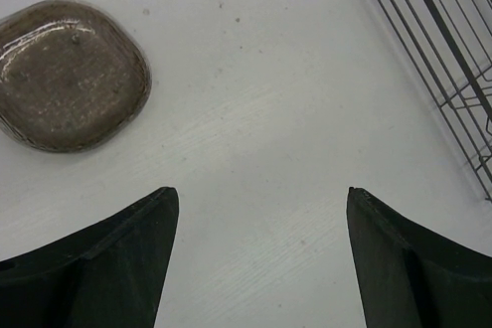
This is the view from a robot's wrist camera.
Estimate the glossy grey-brown rounded plate at (58, 74)'s real width, not how big it looks in the image. [cm] Number only. -> 14.6
Let me know the depth of the dish rack at (453, 4). [cm] Number only. -> 60.8
Give the depth of the glossy grey-brown rounded plate at (58, 74) relative to the camera. [cm] Number only. -> 38.0
